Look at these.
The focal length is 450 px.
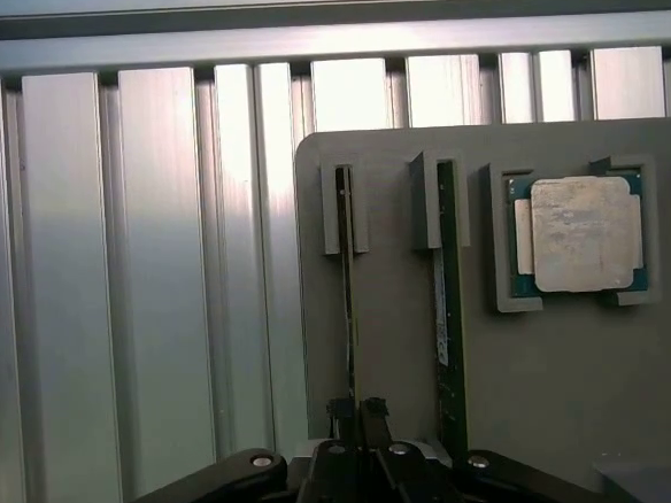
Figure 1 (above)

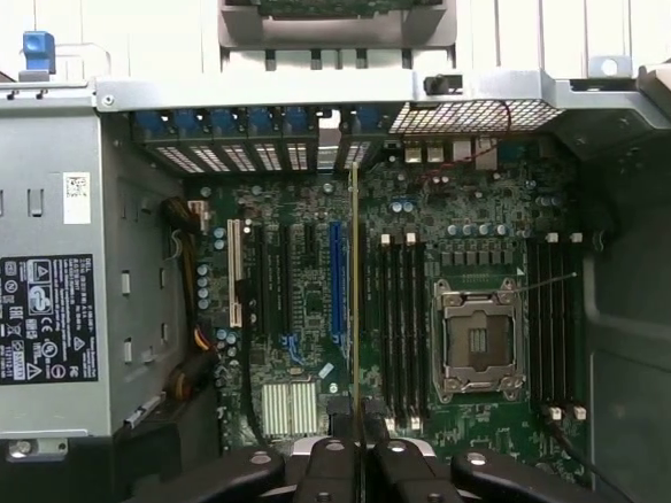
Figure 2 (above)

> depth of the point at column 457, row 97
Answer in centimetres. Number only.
23.2
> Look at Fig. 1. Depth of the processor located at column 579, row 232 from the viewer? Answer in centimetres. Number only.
17.1
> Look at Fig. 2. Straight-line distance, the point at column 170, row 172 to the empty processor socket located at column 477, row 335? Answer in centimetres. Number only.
27.8
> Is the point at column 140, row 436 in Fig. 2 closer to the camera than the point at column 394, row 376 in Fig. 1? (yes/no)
No.
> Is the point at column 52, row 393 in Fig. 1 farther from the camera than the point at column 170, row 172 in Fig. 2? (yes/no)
No.
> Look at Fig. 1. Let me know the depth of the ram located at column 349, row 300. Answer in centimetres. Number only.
16.8
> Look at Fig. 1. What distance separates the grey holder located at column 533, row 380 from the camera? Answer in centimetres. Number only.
18.2
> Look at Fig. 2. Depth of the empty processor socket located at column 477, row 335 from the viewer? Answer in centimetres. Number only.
38.0
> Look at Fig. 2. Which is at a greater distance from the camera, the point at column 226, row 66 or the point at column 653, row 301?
point at column 226, row 66
